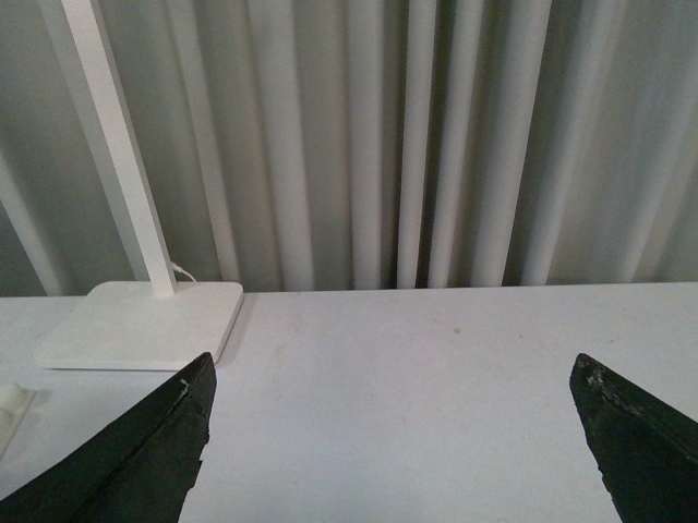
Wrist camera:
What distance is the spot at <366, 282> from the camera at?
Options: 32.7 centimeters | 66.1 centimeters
66.1 centimeters
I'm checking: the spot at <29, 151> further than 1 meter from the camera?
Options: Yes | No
No
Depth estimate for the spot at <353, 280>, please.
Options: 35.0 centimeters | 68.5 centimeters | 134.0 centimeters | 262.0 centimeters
68.5 centimeters
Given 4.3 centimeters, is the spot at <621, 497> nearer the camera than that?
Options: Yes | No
No
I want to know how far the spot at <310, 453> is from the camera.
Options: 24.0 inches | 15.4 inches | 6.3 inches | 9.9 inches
15.4 inches
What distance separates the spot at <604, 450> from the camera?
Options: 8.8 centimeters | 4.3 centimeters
8.8 centimeters
